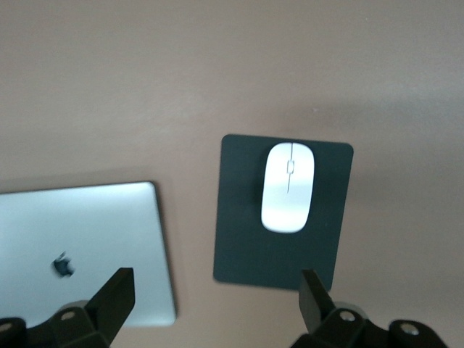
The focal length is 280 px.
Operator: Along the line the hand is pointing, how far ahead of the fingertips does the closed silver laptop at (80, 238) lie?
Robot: approximately 22.0 cm
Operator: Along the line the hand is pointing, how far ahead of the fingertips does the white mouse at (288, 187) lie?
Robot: approximately 18.0 cm
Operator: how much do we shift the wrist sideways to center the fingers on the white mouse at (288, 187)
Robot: right by 7.5 cm
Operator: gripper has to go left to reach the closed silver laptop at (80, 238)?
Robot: yes
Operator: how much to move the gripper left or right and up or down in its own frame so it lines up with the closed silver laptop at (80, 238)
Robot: left by 20.3 cm / down by 4.3 cm
